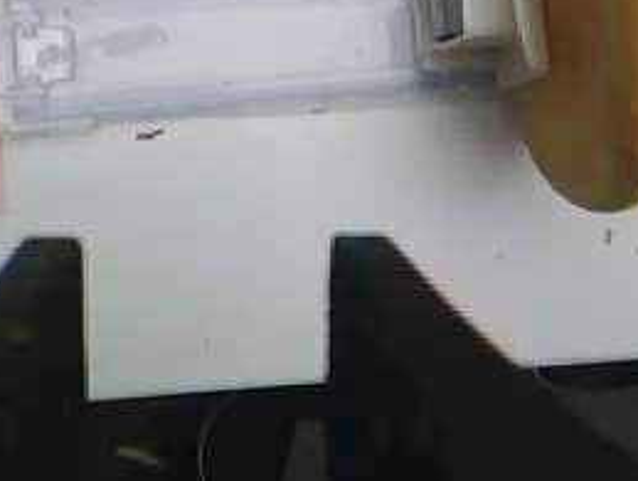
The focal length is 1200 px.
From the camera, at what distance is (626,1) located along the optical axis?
223 mm

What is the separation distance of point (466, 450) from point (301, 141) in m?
0.231

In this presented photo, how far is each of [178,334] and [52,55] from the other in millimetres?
77

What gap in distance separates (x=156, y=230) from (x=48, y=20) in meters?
0.060

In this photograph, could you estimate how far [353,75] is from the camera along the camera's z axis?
0.310 m

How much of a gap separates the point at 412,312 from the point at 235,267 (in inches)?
8.21

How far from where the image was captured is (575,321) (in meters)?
0.320

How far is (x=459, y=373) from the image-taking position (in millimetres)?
92

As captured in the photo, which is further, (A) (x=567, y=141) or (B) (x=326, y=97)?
(B) (x=326, y=97)

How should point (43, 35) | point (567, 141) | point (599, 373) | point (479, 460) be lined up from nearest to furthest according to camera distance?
point (479, 460) < point (567, 141) < point (43, 35) < point (599, 373)

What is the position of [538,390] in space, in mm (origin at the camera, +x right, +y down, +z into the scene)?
(15, 10, 91)

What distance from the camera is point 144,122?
30.4cm

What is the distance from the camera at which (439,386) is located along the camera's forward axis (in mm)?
90

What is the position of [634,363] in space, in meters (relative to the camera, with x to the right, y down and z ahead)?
(0.080, 0.030, 0.331)

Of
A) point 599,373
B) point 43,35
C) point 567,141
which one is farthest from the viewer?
point 599,373

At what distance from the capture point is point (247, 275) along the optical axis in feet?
1.012

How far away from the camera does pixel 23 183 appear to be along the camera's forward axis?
0.301 m

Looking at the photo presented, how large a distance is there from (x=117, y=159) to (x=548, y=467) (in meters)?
0.235

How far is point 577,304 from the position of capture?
0.320 meters

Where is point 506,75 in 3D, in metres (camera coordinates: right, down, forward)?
(0.045, -0.040, 0.296)

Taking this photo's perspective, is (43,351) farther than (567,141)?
No

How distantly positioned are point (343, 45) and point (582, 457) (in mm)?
237

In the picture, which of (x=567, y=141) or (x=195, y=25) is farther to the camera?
(x=195, y=25)
